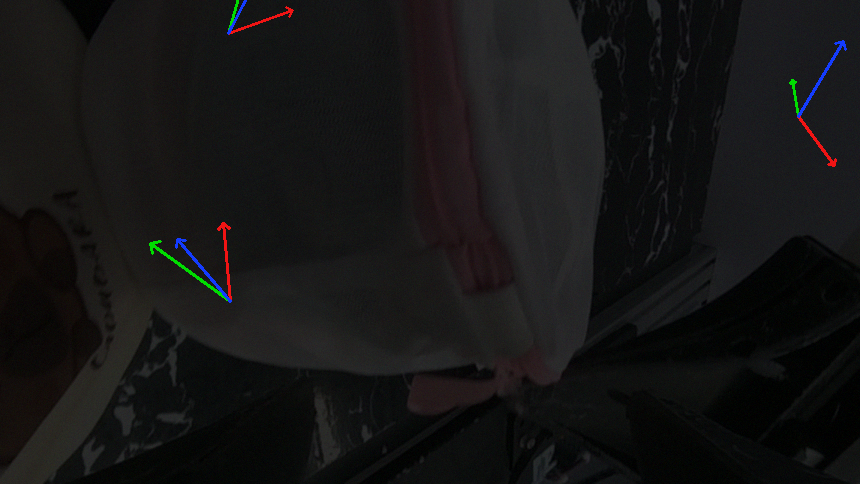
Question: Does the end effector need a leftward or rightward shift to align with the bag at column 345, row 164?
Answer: Left

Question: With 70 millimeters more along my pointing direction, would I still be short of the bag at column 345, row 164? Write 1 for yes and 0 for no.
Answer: 0

